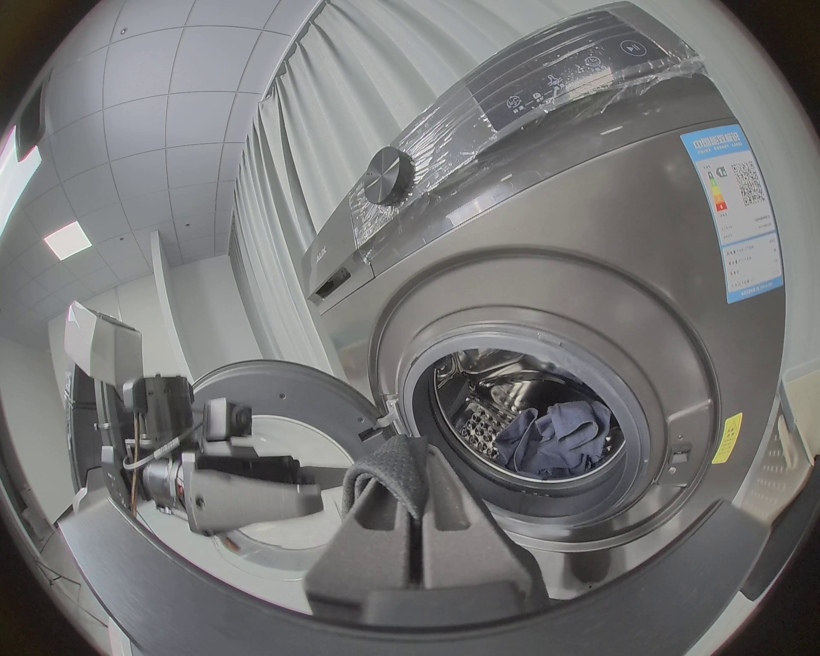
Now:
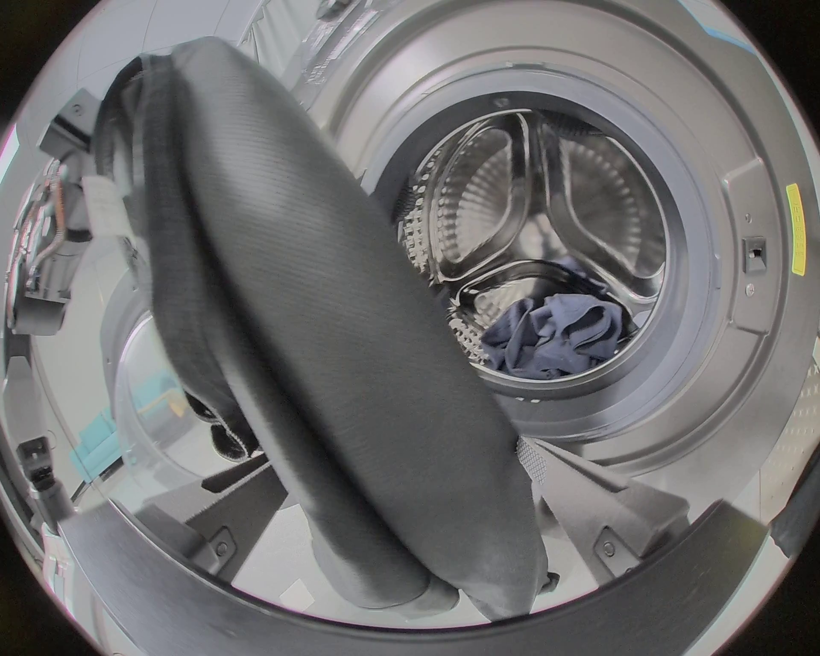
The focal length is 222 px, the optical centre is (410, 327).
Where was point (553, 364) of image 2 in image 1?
[551, 462]
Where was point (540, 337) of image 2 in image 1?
[542, 437]
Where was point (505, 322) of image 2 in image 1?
[516, 427]
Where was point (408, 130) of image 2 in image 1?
[456, 349]
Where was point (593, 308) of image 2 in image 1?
[584, 424]
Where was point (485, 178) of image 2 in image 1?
hidden
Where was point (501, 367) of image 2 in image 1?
[510, 460]
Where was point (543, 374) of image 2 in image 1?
[541, 473]
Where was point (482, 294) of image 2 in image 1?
[497, 386]
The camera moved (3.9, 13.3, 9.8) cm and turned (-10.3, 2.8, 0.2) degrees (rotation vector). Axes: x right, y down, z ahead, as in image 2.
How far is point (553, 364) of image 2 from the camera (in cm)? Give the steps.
In image 1: (551, 462)
Lens distortion: too large to triangulate
Estimated depth ~ 29.2 cm
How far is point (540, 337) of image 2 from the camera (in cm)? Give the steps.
In image 1: (542, 437)
Lens distortion: too large to triangulate
Estimated depth ~ 33.4 cm
